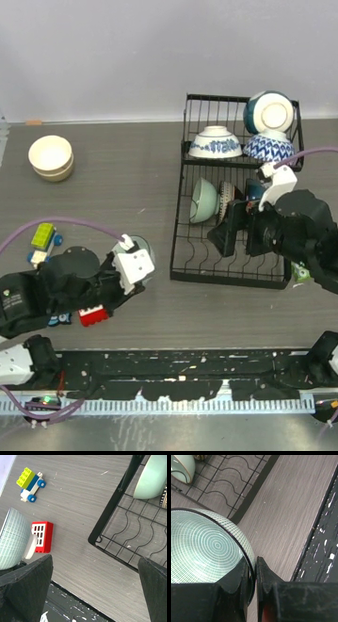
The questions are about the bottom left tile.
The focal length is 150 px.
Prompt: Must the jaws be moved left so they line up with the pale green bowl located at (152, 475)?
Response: no

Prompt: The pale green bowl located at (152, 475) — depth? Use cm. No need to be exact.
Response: 29

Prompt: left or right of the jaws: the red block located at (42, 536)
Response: left

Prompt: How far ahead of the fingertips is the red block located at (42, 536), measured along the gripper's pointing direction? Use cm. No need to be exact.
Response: 23

